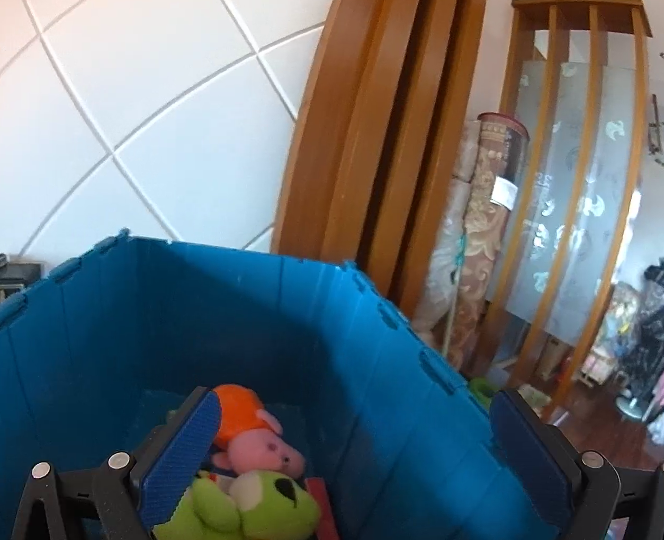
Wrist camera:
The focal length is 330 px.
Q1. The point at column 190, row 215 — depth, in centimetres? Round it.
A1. 72

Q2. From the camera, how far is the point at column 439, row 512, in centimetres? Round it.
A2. 18

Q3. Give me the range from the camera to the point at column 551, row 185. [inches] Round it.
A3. 41

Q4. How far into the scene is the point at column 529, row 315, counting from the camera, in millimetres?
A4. 1111

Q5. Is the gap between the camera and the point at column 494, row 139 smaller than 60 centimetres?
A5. Nope

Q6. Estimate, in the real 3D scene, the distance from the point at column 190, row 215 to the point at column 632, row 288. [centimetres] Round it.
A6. 344

